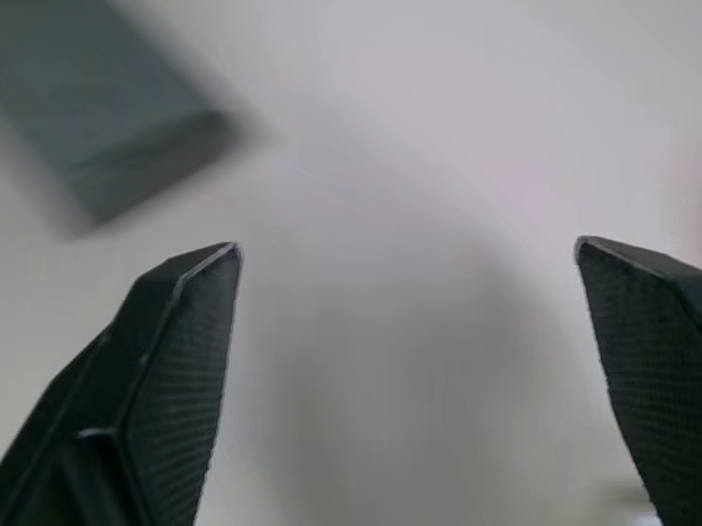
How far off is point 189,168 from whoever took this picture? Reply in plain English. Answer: From the viewpoint of this photo, point 189,168 is 188 mm away.
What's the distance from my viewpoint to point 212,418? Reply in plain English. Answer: The distance from the camera to point 212,418 is 86 mm.
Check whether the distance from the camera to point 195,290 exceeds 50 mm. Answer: Yep
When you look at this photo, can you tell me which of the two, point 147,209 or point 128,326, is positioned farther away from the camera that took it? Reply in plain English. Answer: Between point 147,209 and point 128,326, the greater distance from the camera belongs to point 147,209.
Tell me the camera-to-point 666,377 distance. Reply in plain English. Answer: From where the picture was taken, point 666,377 is about 73 mm away.
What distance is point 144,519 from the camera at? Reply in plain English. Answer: Point 144,519 has a depth from the camera of 64 mm.
